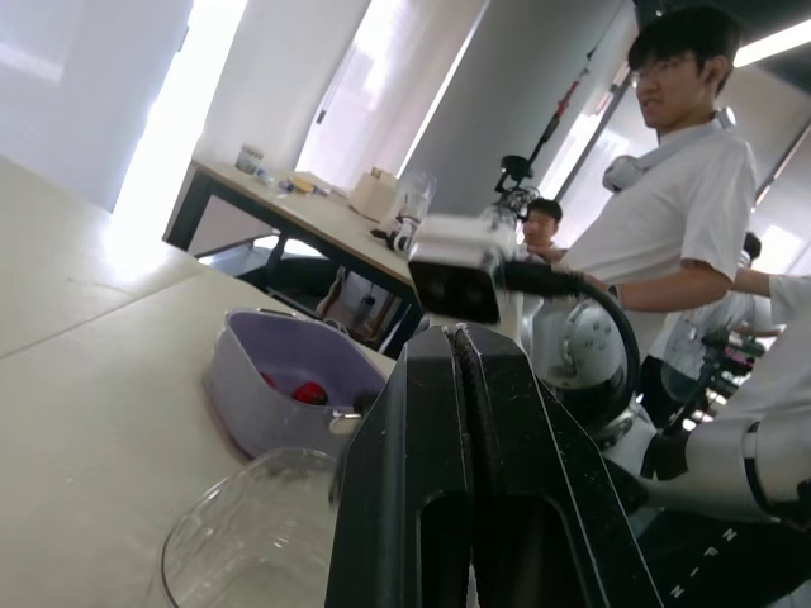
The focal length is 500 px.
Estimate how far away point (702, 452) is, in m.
0.337
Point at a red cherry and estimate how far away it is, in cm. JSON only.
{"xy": [311, 393], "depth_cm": 47.5}
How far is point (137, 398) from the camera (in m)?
0.393
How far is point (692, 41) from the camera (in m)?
0.944
